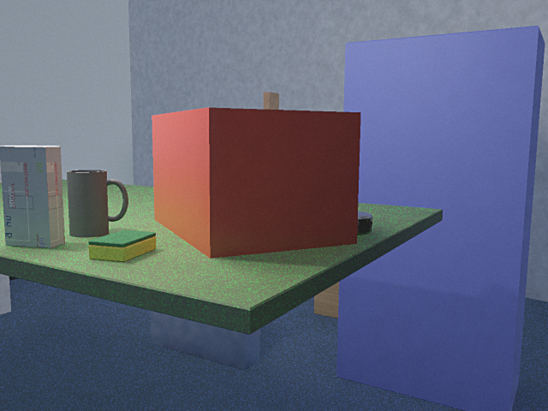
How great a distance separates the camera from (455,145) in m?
1.841

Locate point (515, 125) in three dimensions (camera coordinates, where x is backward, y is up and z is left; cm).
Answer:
(-173.6, 27.1, -81.6)

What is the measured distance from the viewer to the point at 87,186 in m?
0.893

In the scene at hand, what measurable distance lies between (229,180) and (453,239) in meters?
1.349

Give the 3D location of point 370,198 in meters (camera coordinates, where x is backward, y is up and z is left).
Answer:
(-2.029, 0.029, -0.381)

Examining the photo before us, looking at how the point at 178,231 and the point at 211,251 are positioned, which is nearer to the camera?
the point at 211,251

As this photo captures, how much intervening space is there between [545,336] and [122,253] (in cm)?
259.9

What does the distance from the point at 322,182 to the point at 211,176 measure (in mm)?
186

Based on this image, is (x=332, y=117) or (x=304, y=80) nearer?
(x=332, y=117)

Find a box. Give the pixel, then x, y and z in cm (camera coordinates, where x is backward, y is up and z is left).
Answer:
(32,195), at (-81.0, 1.6, 38.1)

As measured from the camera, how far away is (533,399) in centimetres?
202.6

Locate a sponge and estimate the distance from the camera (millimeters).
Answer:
[122, 246], 726 millimeters

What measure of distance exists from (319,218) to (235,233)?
146 mm

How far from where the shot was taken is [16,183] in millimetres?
813

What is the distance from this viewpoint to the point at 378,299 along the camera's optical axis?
2060 mm

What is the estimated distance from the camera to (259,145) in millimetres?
769

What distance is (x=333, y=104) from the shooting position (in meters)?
4.117

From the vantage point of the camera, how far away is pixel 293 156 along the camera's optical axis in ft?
2.612
